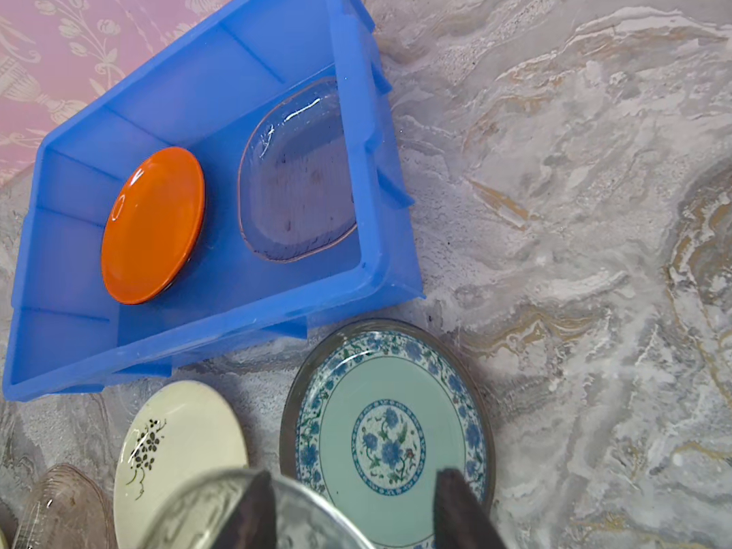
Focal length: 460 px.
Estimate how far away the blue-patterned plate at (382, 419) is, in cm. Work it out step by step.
Actual size ~ 12.7 cm
Opposite edges: (338, 508), (460, 366)
Apparent size = sqrt((460 - 338)**2 + (508 - 366)**2) = 187 px
Distance = focal length * actual size / apparent size = 460 * 12.7 / 187 = 31.2 cm
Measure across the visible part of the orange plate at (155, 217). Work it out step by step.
Actual size ~ 15.0 cm
Opposite edges: (123, 302), (183, 149)
Apparent size = sqrt((183 - 123)**2 + (302 - 149)**2) = 164 px
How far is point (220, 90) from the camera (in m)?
0.428
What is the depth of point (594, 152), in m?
0.288
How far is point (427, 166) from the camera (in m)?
0.346
